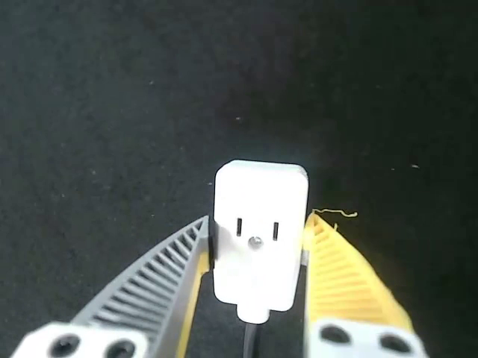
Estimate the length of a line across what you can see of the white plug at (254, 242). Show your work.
Physical size ≈ 2.9 cm
Edges: (216, 239), (301, 246)
Apparent size = √((301 − 216)² + (246 − 239)²) = 85 px
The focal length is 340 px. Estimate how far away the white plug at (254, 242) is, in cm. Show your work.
Depth = focal length × physical size ÷ apparent size = 340 × 2.9 ÷ 85 = 11.6 cm
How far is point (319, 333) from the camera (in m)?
0.076
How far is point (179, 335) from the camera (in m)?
0.089
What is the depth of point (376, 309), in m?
0.084
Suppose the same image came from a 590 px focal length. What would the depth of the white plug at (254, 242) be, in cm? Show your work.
Depth = focal length × physical size ÷ apparent size = 590 × 2.9 ÷ 85 = 20.1 cm
